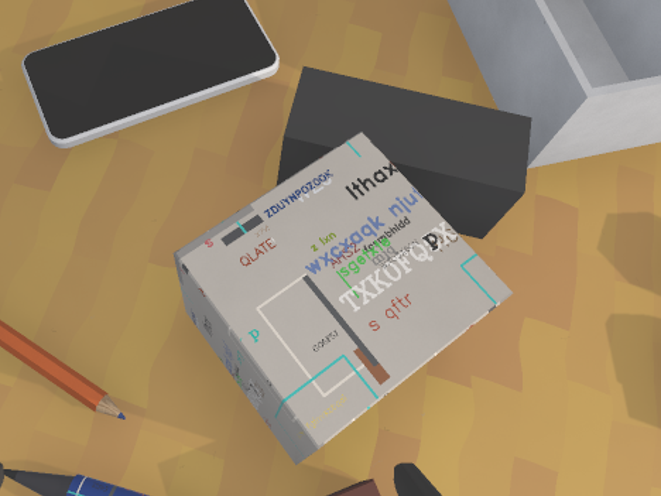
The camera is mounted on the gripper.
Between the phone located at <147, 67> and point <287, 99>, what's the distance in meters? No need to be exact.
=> 0.08
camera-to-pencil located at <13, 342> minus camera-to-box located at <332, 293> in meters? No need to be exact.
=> 0.04
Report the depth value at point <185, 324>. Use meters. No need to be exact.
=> 0.31
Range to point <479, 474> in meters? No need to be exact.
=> 0.30
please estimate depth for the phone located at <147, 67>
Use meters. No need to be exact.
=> 0.35
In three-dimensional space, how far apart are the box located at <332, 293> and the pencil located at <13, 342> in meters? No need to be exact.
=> 0.16
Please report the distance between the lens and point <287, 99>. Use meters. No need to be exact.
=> 0.37
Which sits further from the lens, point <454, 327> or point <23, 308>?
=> point <23, 308>
